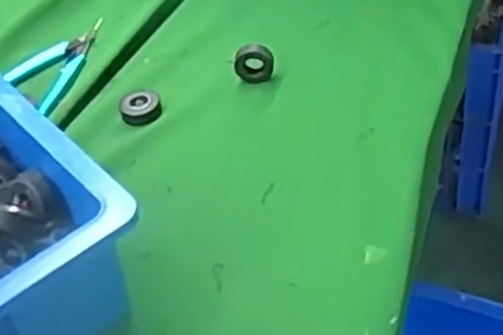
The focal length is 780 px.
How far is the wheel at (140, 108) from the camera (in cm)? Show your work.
Opposite edges: (118, 107), (162, 107)
True size ≈ 4.0 cm
Size in pixels = 162 - 118 = 44 px
Depth = focal length × true size / size in pixels = 780 × 4.0 / 44 = 70.9 cm
